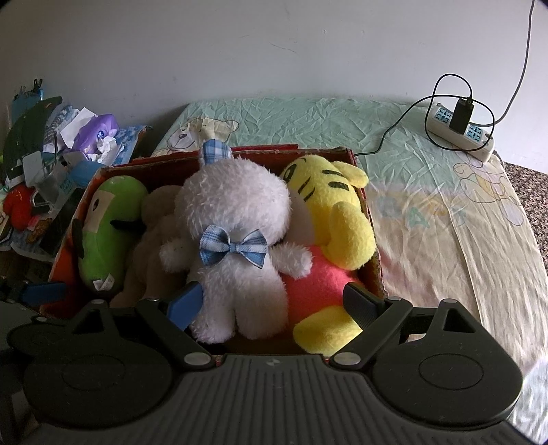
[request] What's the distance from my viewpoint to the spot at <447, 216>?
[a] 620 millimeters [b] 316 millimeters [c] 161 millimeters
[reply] b
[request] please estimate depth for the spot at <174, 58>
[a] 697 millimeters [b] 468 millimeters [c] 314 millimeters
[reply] b
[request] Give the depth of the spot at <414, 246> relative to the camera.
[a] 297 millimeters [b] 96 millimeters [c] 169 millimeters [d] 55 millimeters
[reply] a
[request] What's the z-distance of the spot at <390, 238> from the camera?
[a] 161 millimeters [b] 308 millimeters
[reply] b
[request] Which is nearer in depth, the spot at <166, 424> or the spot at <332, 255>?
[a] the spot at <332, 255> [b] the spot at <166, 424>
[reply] b
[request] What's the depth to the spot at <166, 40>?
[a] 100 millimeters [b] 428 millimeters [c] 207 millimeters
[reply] b
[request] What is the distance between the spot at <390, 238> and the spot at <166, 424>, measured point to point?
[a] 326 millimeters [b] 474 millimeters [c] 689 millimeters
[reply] a
